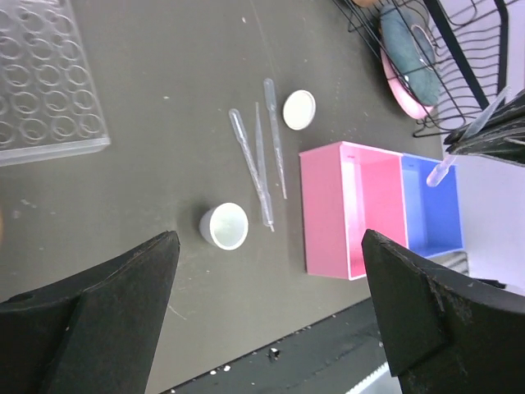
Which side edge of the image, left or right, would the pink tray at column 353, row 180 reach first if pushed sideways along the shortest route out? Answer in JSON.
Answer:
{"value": "right"}
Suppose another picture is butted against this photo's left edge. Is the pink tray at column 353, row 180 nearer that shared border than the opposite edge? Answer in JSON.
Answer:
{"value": "no"}
